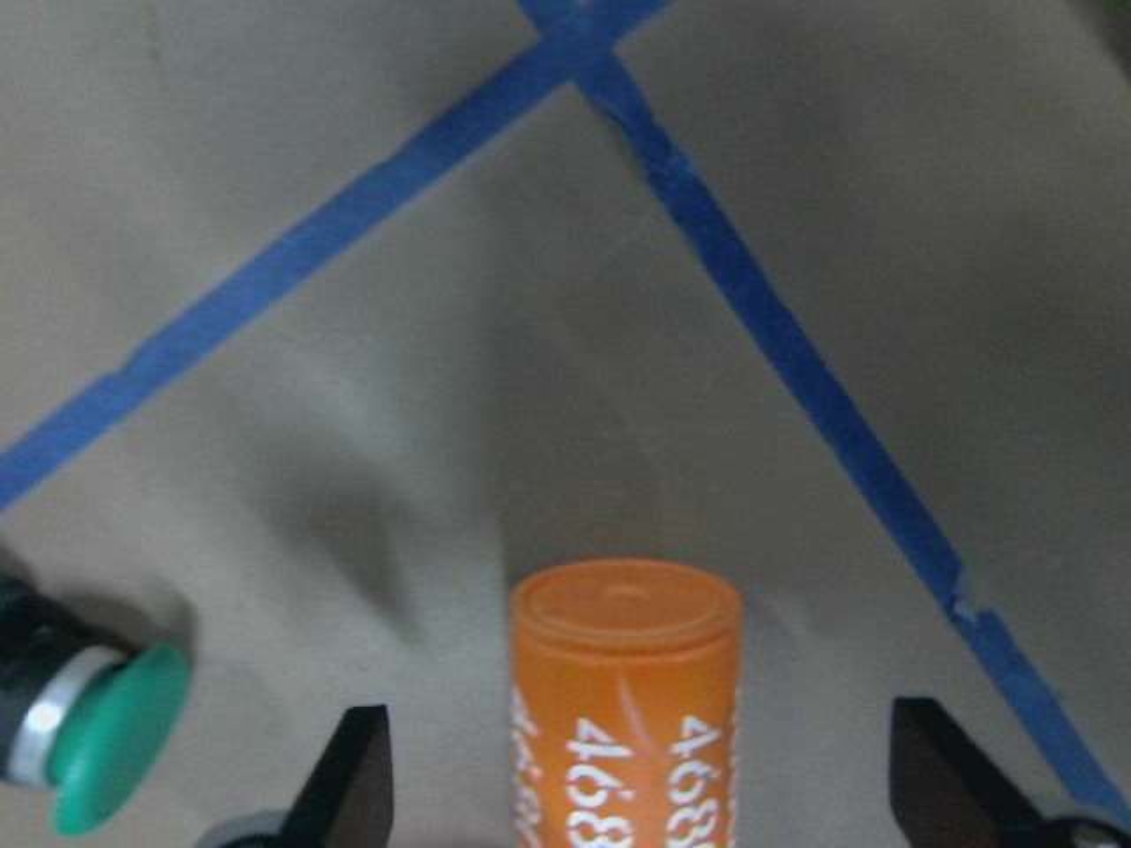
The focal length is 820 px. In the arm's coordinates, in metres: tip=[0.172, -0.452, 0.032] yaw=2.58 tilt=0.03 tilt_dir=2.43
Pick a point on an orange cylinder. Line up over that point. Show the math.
Orange cylinder: pixel (622, 709)
Spot straight below the gripper: (634, 720)
Offset right in the picture ≈ -0.003 m
Offset up in the picture ≈ 0.006 m
Picture right, in the arm's axes = (cos(yaw), sin(yaw)) = (cos(2.58), sin(2.58)) = (-0.846, 0.533)
Picture up, in the arm's axes = (-sin(yaw), cos(yaw)) = (-0.533, -0.846)
Move = offset right × picture right + offset up × picture up = -0.003 × (-0.846, 0.533) + 0.006 × (-0.533, -0.846) = (-0.001, -0.007) m
Target = tip + move = (0.172, -0.452) + (-0.001, -0.007) = (0.171, -0.459) m
Length of the move = √((-0.001)² + (-0.007)²) = 0.007 m
Already lined up (within 0.02 m)? 0.007 < 0.02, so yes
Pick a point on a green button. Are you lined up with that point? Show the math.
Green button: pixel (96, 735)
Spot straight below the gripper: (634, 720)
Offset right in the picture ≈ -0.103 m
Offset up in the picture ≈ 0.001 m
Picture right, in the arm's axes = (cos(yaw), sin(yaw)) = (cos(2.58), sin(2.58)) = (-0.846, 0.533)
Picture up, in the arm's axes = (-sin(yaw), cos(yaw)) = (-0.533, -0.846)
Move = offset right × picture right + offset up × picture up = -0.103 × (-0.846, 0.533) + 0.001 × (-0.533, -0.846) = (0.087, -0.056) m
Target = tip + move = (0.172, -0.452) + (0.087, -0.056) = (0.259, -0.508) m
Length of the move = √(0.087² + (-0.056)²) = 0.103 m
Lined up (within 0.02 m)? 0.103 ≥ 0.02, so no
